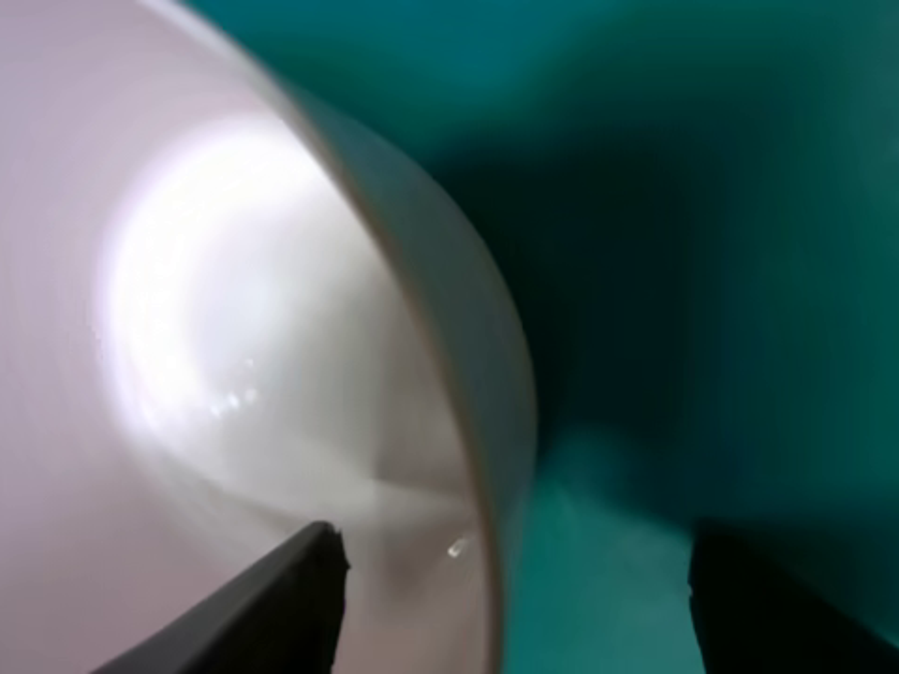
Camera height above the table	10cm.
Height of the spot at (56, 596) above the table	3cm.
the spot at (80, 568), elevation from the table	2cm.
